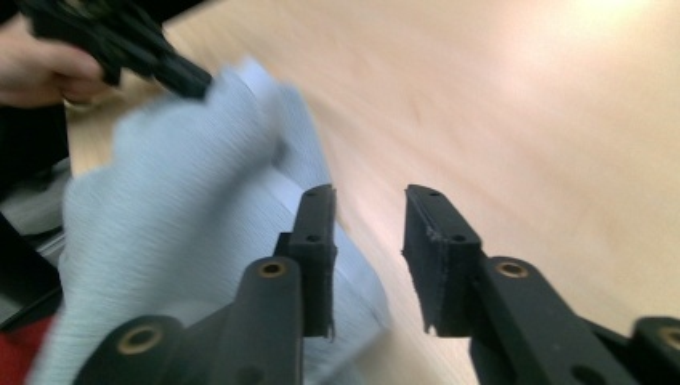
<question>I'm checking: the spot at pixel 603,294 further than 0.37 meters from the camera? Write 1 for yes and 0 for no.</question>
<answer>0</answer>
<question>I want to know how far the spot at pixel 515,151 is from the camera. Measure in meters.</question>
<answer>Approximately 0.221 meters</answer>
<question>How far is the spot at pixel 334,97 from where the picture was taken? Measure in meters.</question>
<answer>Approximately 0.295 meters</answer>
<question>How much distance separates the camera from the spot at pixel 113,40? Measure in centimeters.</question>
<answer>Approximately 27.5 centimeters</answer>
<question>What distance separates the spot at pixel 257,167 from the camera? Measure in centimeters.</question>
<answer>Approximately 22.5 centimeters</answer>
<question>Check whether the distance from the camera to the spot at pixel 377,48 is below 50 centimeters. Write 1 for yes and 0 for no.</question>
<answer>1</answer>
